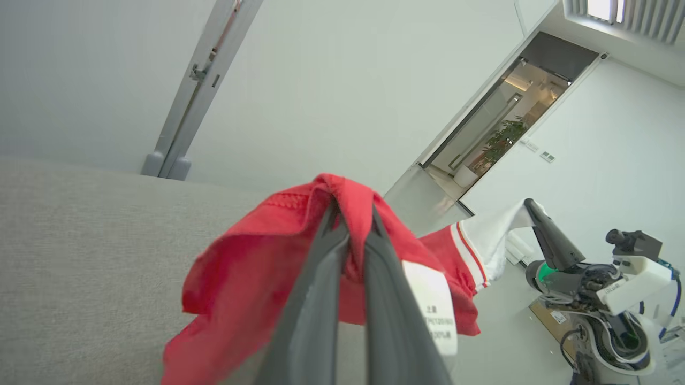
In the depth comparison of point column 182, row 255 and point column 589, row 59, the closer one is point column 182, row 255.
From the viewpoint of this photo, point column 301, row 98 is eighty centimetres away.
In the real scene, point column 68, row 119 and point column 182, row 255 are separated by forty-seven centimetres, point to point.
The 3D distance between point column 563, row 153 and point column 589, row 59 comes to one hundred thirty-one centimetres.
The photo places point column 563, row 153 at a depth of three hundred thirty-nine centimetres.
The camera is separated from point column 485, row 31 by one hundred centimetres.
Seen from the camera, point column 507, row 21 lies at a depth of one hundred three centimetres.
